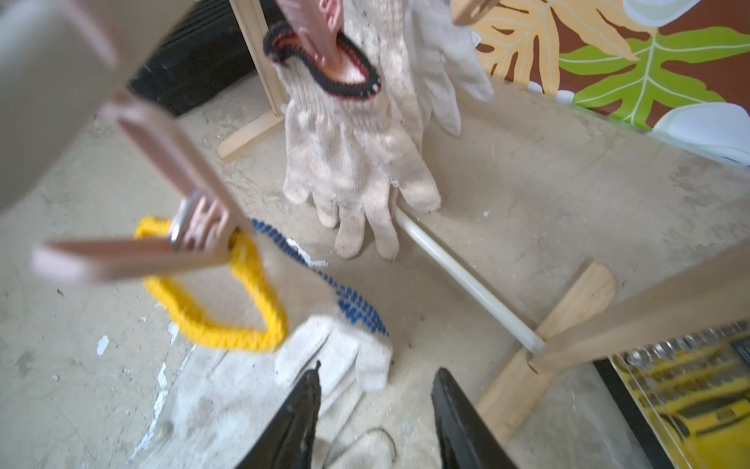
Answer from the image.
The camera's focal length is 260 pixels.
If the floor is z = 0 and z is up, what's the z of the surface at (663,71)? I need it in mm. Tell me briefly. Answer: It's 49 mm up.
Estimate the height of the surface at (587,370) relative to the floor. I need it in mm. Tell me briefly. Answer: Its height is 0 mm.
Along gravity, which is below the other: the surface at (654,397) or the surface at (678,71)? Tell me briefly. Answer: It's the surface at (654,397).
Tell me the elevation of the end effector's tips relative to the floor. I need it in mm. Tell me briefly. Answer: The tips are 156 mm up.
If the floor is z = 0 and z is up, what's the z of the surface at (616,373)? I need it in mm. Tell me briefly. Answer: It's 23 mm up.
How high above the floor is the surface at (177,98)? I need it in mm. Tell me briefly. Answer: It's 29 mm up.
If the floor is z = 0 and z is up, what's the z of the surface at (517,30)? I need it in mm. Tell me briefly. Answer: Its height is 47 mm.
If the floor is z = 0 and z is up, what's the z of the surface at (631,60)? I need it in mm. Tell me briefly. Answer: Its height is 51 mm.
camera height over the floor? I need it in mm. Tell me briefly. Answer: It's 264 mm up.
